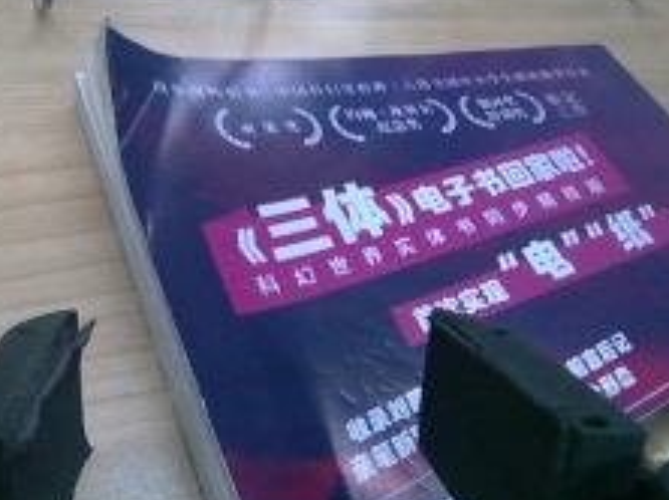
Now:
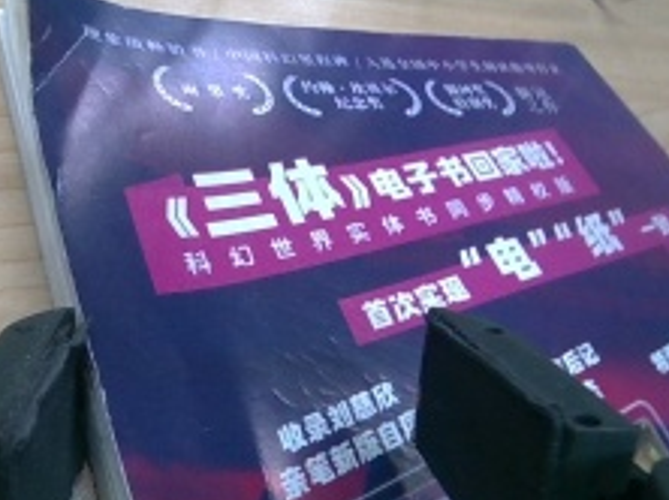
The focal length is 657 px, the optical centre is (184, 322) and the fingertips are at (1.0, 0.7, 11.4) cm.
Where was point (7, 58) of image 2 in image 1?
[91, 117]
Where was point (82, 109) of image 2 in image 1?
[161, 158]
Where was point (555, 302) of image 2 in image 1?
[589, 297]
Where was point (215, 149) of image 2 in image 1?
[274, 181]
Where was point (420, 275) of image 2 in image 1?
[463, 281]
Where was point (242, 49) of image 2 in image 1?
[290, 86]
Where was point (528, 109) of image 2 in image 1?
[558, 115]
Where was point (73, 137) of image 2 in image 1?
[155, 183]
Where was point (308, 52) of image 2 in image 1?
[350, 82]
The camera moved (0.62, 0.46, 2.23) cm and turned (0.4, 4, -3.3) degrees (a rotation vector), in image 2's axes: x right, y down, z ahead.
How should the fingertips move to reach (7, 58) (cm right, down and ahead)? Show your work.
Same point in image 1: (91, 117)
Lens distortion: small
With the camera's turn undone = (91, 117) rotated by (-0.4, -4, 3.3) degrees = (56, 113)
Shift in y = 113 - 58 = 55 px
Pixels from centre = 113 - 322 = -209 px
Depth = (focal length · move down - pixels from centre · move ahead) / shift = (657 · 0.46 - (-209) · 2.23) / 55 = (302.22 - (-466.07)) / 55 = 768.29 / 55 = 14.0 cm
Right of the camera = (x - centre x) · depth / focal length = (7 - 184) · 14.0 / 657 = -3.8 cm
Down from the camera = (y - centre y) · depth / focal length = (58 - 322) · 14.0 / 657 = -5.6 cm
Offset = (right, down, depth) - fingertips = (-3.8, -5.6, 14.0) - (1.0, 0.7, 11.4) = (-4.8, -6.3, 2.6) cm
Is that point where the fingertips would close? no
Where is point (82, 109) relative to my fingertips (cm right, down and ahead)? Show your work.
Same point in image 1: (161, 158)
Lens distortion: small
With the camera's turn undone = (161, 158) rotated by (-0.4, -4, 3.3) degrees = (124, 160)
Shift in y = 160 - 109 = 51 px
Pixels from centre = 160 - 322 = -162 px
Depth = (focal length · move down - pixels from centre · move ahead) / shift = (657 · 0.46 - (-162) · 2.23) / 51 = (302.22 - (-361.26)) / 51 = 663.48 / 51 = 13.0 cm
Right of the camera = (x - centre x) · depth / focal length = (82 - 184) · 13.0 / 657 = -2.0 cm
Down from the camera = (y - centre y) · depth / focal length = (109 - 322) · 13.0 / 657 = -4.2 cm
Offset = (right, down, depth) - fingertips = (-2.0, -4.2, 13.0) - (1.0, 0.7, 11.4) = (-3.0, -4.9, 1.6) cm
Is that point where the fingertips would close? no
